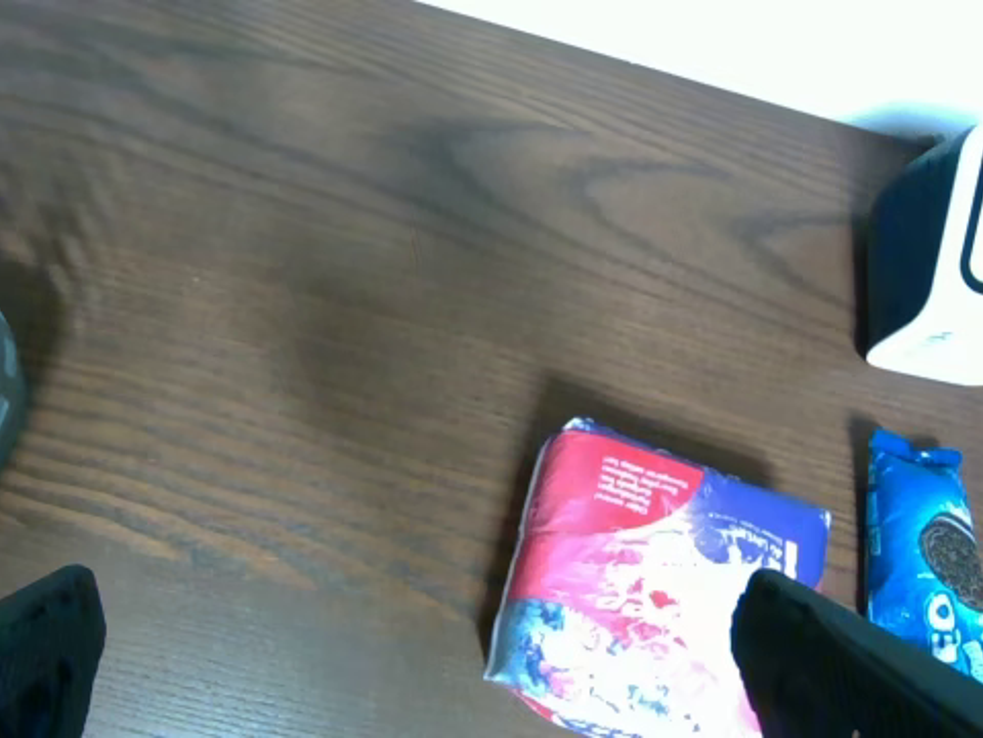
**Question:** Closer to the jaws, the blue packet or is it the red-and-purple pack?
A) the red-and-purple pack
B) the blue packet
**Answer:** A)

